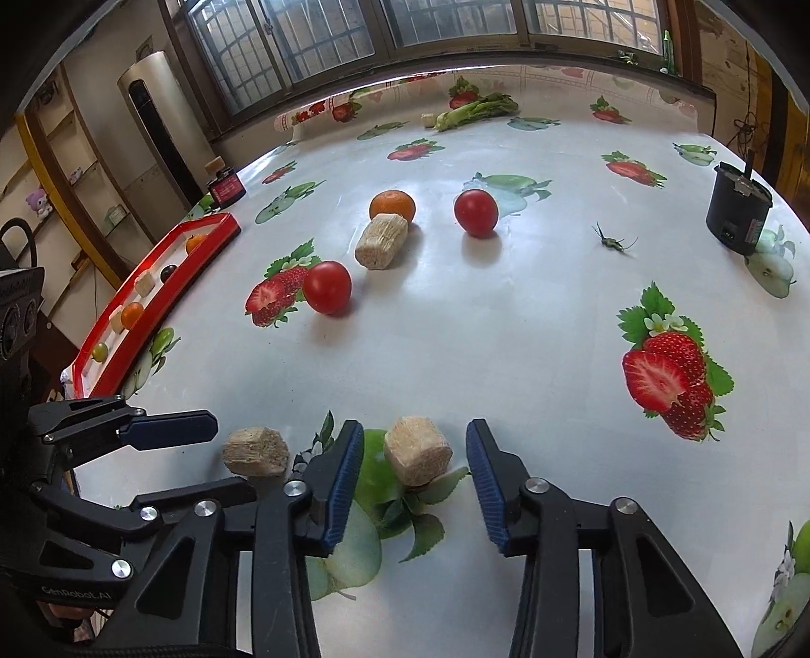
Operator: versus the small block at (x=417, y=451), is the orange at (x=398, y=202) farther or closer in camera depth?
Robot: farther
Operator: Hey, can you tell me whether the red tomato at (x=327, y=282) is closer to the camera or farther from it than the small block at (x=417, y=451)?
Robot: farther
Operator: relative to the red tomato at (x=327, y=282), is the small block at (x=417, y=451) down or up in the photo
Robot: down
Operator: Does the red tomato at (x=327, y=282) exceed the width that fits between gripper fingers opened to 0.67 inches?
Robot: Yes
